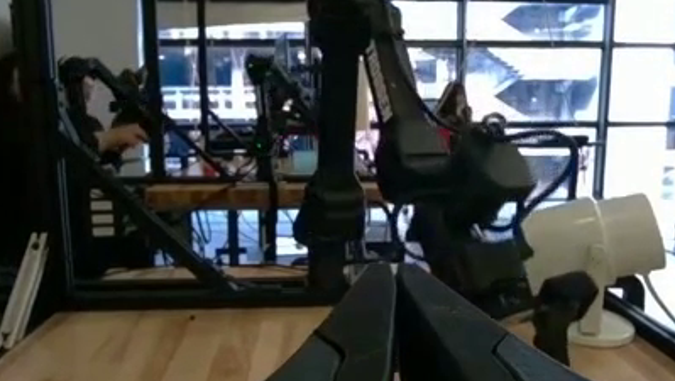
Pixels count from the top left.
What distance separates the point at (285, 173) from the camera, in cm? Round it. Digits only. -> 185
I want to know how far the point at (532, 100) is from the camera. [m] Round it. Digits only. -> 4.26
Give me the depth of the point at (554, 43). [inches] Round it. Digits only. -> 165
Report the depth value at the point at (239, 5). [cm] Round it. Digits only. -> 420
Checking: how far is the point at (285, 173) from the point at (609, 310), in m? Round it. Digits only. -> 1.28
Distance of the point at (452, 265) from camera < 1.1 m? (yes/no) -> Yes.
